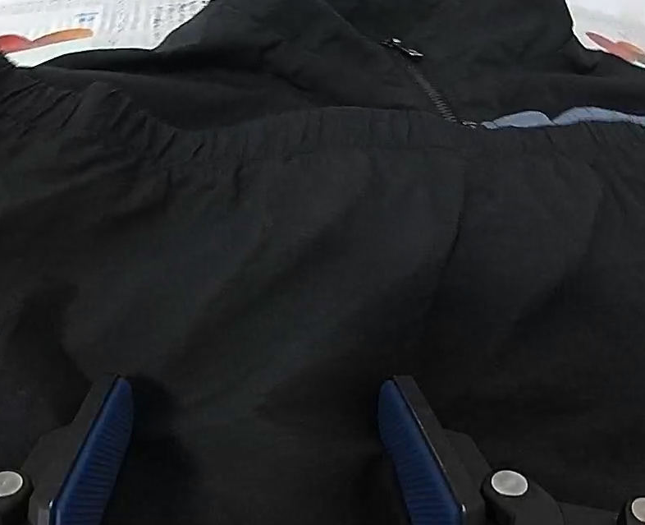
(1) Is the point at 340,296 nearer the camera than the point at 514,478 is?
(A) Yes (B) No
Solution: B
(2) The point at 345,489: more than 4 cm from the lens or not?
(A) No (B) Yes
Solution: B
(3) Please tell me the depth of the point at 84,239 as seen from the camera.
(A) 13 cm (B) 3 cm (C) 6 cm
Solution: A
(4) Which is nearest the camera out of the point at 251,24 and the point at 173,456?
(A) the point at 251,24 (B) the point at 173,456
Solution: B
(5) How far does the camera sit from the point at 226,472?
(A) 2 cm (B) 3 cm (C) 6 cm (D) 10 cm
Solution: D
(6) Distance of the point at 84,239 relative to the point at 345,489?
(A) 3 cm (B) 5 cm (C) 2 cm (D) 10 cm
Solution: D
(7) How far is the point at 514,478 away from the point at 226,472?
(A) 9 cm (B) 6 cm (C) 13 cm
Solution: B
